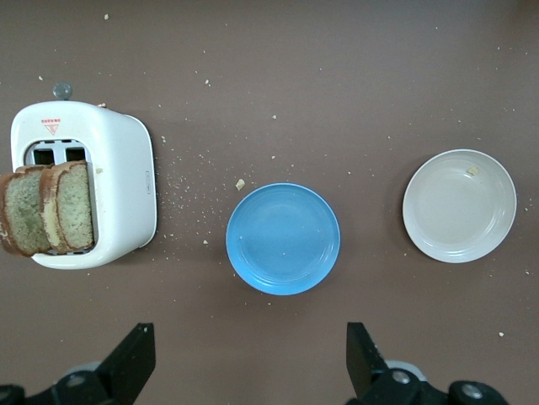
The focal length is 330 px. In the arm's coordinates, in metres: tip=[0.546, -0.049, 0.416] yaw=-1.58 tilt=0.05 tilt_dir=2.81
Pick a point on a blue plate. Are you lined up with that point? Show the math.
Blue plate: at (283, 235)
Spot straight below the gripper: (270, 209)
Gap right in the picture ≈ 0.022 m
Gap up in the picture ≈ -0.047 m
Picture right, in the arm's axes = (cos(yaw), sin(yaw)) = (cos(-1.58), sin(-1.58)) = (-0.009, -1.000)
Picture up, in the arm's axes = (-sin(yaw), cos(yaw)) = (1.000, -0.009)
Move = gap right · picture right + gap up · picture up = 0.022 · (-0.009, -1.000) + (-0.047) · (1.000, -0.009) = (-0.047, -0.022) m
New position = tip + move = (0.546, -0.049) + (-0.047, -0.022) = (0.499, -0.071) m
Distance to move = √((-0.047)² + (-0.022)²) = 0.052 m
Lined up (within 0.02 m)? 0.052 ≥ 0.02, so no
